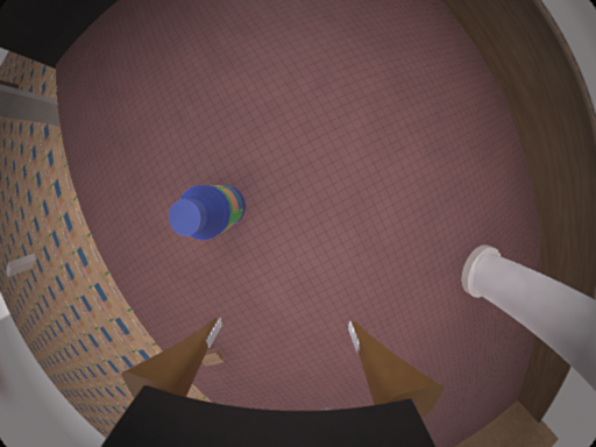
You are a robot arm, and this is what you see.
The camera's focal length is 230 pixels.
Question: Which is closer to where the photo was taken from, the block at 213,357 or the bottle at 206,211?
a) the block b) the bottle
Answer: b

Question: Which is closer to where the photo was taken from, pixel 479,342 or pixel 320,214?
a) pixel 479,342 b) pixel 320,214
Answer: b

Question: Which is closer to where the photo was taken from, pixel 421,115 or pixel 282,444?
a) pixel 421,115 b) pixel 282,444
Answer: b

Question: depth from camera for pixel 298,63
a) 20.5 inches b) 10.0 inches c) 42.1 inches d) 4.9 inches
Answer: b

